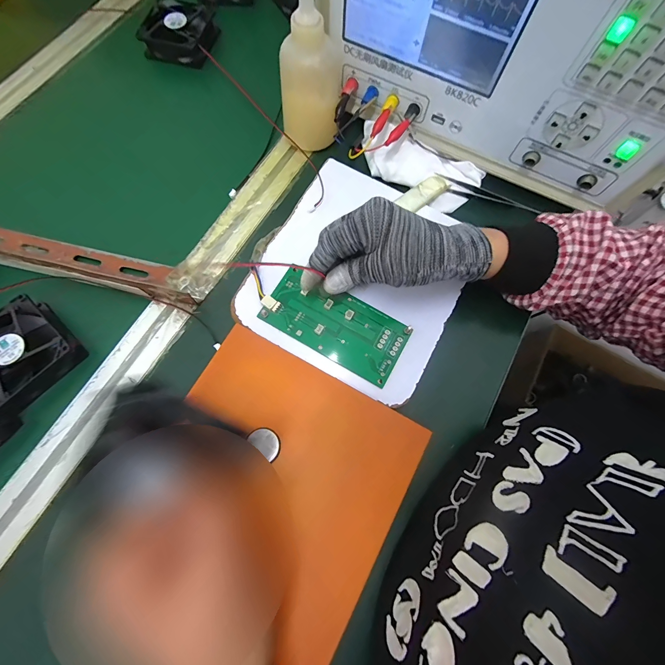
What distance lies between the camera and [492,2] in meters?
0.250

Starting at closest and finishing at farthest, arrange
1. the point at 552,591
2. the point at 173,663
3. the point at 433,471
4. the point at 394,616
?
the point at 173,663 < the point at 552,591 < the point at 394,616 < the point at 433,471

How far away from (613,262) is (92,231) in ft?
1.962

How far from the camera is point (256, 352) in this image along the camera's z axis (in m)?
0.296

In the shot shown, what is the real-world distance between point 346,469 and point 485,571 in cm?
11.3

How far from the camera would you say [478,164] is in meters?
0.359

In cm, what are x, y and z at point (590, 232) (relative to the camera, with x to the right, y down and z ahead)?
(22.2, -8.6, 27.6)

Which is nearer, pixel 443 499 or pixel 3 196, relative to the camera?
pixel 443 499

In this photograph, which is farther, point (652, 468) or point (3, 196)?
point (3, 196)

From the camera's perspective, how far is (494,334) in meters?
0.353

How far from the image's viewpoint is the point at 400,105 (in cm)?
35.1

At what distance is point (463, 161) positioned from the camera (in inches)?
14.21

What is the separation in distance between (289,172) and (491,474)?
1.189ft

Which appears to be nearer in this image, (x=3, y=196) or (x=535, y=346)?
(x=3, y=196)

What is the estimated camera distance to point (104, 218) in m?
0.455

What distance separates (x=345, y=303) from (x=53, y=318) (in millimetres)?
283

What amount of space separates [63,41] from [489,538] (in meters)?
0.725

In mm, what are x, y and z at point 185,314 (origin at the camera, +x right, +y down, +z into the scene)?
(-148, -19, 323)

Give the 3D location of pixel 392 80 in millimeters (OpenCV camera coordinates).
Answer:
(63, -262, 334)

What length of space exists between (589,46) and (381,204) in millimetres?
199

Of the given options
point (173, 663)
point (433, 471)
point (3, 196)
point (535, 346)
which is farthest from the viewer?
point (535, 346)

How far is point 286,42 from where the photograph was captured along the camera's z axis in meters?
0.295

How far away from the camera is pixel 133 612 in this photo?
14.9 cm
